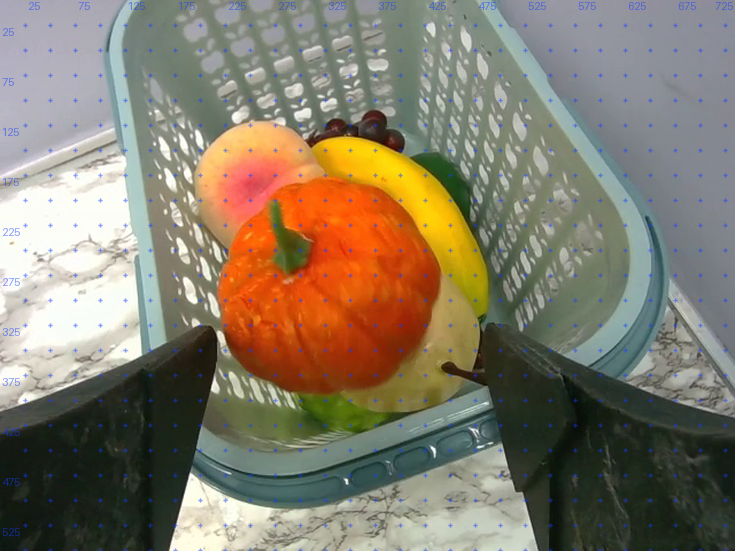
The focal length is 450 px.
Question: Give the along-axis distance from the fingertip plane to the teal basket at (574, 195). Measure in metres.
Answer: Depth-wise, along the approach, the teal basket at (574, 195) lies in front of the fingers by 0.067 metres.

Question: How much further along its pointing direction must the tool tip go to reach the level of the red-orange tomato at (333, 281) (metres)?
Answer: The forward offset of the red-orange tomato at (333, 281) from the gripper's fingertips along the approach axis is 0.020 metres.

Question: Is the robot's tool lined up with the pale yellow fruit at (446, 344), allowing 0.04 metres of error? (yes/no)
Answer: No

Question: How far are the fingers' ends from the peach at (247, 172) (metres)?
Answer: Measured from the fingertips, the peach at (247, 172) is 0.129 metres away.

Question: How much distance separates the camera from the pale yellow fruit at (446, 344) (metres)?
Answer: The camera is separated from the pale yellow fruit at (446, 344) by 0.188 metres.

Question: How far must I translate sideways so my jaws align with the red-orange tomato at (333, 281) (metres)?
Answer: To line the gripper up with the red-orange tomato at (333, 281), it needs to move 0.006 metres left.

